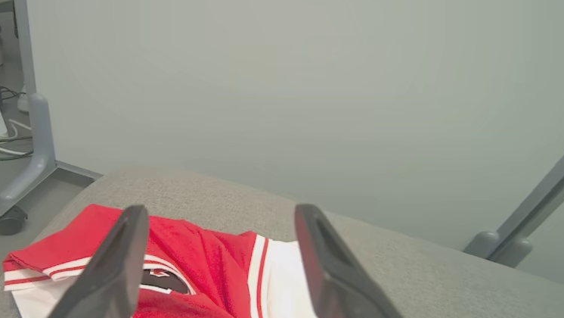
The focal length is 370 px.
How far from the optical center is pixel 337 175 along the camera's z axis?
2.376 feet

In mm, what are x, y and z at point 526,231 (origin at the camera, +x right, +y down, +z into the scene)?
(456, 138, 759)

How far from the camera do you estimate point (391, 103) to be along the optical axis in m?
0.640

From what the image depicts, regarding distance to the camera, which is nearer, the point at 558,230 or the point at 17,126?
the point at 558,230

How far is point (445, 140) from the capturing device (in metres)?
0.666

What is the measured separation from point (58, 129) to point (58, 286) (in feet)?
1.969

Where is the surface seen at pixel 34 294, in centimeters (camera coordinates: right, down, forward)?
(-18.1, 10.0, 24.8)

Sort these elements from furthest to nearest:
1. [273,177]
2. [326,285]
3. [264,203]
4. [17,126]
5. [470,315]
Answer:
1. [17,126]
2. [273,177]
3. [264,203]
4. [470,315]
5. [326,285]

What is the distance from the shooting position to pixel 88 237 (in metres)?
0.271

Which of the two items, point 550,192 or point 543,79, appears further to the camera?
point 550,192

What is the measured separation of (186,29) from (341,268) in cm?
59.2

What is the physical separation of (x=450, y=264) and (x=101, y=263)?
441 millimetres

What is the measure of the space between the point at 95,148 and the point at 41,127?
0.405 ft

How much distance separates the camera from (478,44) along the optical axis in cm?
58.0

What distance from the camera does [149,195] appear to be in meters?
0.405

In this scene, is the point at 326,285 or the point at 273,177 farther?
the point at 273,177

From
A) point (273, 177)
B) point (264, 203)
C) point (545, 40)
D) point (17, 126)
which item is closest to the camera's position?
point (264, 203)

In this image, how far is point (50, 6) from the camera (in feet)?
1.940

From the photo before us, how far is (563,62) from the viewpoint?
1.913 ft

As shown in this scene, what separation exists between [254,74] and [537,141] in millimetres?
467

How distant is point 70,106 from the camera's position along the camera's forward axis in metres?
0.703

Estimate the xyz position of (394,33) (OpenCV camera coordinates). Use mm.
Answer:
(165, -185, 581)
